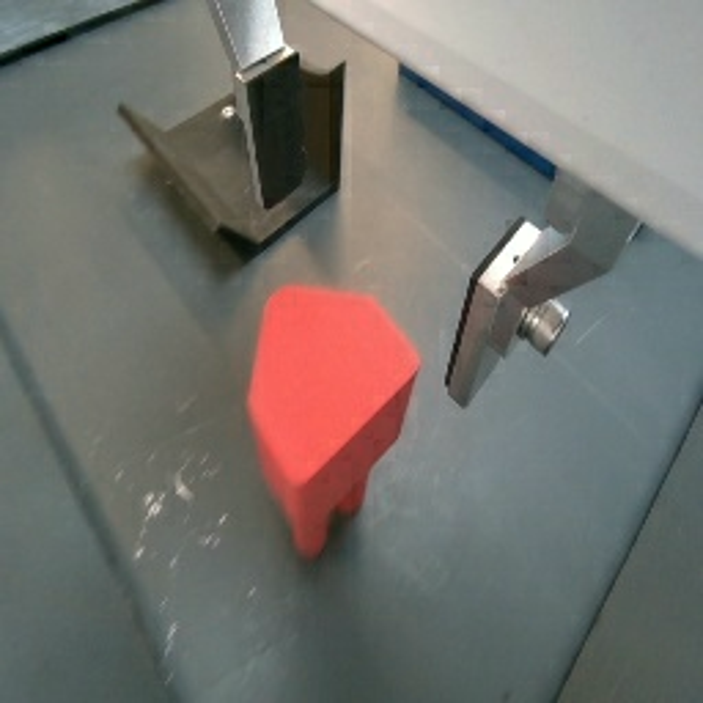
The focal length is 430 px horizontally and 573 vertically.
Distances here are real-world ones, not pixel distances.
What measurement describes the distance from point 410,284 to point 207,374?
0.454 feet

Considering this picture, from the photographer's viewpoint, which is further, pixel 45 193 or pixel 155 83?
pixel 155 83

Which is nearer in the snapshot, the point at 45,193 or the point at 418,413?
the point at 418,413

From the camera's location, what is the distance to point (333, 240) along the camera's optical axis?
0.303m

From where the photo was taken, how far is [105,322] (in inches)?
10.40

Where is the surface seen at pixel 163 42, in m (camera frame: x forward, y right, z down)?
(0.399, -0.169, -0.218)

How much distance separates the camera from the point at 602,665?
0.187m

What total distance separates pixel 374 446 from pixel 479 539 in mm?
101

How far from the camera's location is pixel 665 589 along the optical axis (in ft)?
0.644

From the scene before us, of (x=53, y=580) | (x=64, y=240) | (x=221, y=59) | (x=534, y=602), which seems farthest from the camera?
(x=221, y=59)

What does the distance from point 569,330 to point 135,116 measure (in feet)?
1.031

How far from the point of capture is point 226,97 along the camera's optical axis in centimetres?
35.5

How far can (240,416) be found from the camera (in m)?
0.243

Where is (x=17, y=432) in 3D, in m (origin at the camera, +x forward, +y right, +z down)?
(0.211, -0.162, 0.030)

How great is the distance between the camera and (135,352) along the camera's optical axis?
0.841 feet

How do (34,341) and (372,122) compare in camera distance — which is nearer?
(34,341)

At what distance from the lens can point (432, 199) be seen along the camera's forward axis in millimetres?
326

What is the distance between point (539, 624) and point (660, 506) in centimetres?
8.2

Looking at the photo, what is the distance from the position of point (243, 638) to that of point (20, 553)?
97mm

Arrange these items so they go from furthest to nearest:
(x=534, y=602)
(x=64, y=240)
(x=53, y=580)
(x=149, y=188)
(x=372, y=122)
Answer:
(x=372, y=122)
(x=149, y=188)
(x=64, y=240)
(x=534, y=602)
(x=53, y=580)

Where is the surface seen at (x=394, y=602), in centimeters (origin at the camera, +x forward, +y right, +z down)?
(20.6, 2.4, 9.1)

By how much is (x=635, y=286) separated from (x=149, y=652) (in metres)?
0.338

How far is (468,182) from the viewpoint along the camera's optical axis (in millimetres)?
337
